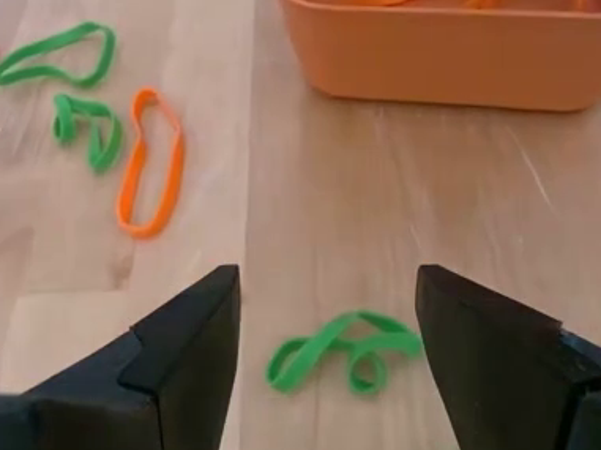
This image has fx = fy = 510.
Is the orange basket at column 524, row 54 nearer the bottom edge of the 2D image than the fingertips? No.
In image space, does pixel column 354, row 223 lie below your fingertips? No.
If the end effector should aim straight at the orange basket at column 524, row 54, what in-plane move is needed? 78 millimetres right, 44 millimetres up.
